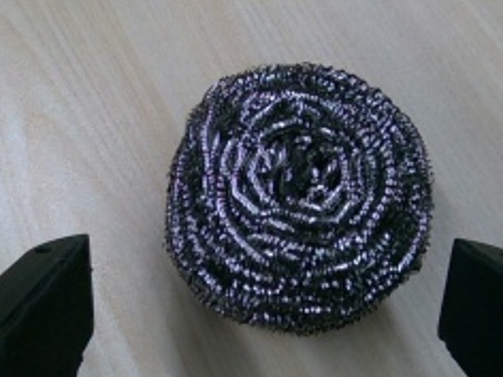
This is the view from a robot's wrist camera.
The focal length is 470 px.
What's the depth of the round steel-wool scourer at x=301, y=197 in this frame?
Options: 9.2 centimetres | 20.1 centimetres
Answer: 9.2 centimetres
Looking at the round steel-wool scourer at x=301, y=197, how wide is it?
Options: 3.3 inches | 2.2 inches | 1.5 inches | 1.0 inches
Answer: 2.2 inches
